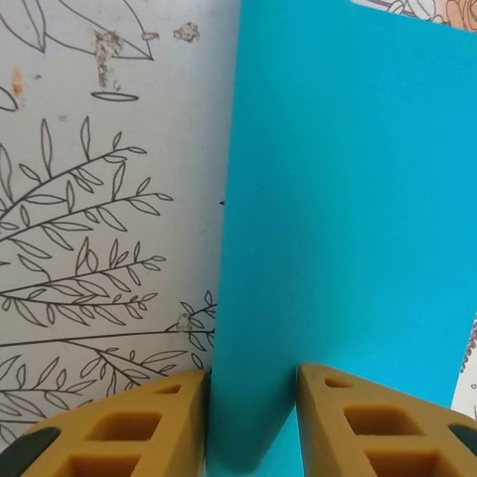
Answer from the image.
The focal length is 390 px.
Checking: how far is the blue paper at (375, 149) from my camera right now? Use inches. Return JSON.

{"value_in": 3.5}

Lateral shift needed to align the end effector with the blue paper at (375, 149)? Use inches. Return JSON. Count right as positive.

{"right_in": 1.1}

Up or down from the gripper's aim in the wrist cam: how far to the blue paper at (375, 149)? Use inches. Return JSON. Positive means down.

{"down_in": -2.0}

